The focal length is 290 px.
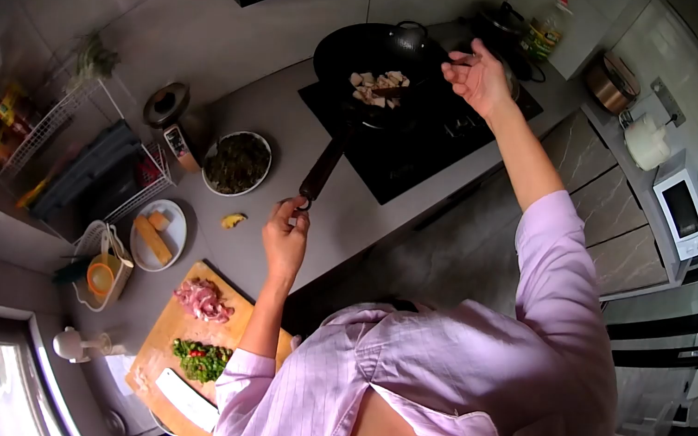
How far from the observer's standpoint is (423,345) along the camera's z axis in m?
0.253

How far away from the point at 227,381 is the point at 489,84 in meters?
0.561

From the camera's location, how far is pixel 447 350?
237mm

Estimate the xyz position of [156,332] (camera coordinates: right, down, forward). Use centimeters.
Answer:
(-43.2, 24.9, 49.1)

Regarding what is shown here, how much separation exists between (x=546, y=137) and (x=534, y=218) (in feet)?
3.754

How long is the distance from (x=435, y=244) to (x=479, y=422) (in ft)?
4.295

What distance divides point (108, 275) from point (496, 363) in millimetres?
728

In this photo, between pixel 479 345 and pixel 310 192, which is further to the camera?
pixel 310 192

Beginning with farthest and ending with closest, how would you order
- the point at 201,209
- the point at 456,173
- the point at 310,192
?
the point at 456,173
the point at 201,209
the point at 310,192

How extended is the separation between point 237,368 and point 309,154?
49.4 centimetres

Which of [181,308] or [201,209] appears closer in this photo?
[181,308]

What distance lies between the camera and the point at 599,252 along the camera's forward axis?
1092 millimetres

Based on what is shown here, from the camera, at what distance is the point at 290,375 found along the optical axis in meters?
0.262

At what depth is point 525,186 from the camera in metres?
0.326

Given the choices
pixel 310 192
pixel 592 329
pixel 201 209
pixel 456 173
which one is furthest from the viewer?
pixel 456 173

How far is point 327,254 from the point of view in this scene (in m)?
0.594

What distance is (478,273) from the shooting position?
4.786ft

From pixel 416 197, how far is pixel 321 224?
0.759 ft

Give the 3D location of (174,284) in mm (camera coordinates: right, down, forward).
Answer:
(-416, 153, 574)

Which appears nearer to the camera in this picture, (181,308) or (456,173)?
(181,308)

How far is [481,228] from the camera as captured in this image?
159.7 cm

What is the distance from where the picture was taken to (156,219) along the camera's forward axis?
1.838 ft

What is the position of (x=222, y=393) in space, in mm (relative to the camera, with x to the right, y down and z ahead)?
(-183, 249, 322)
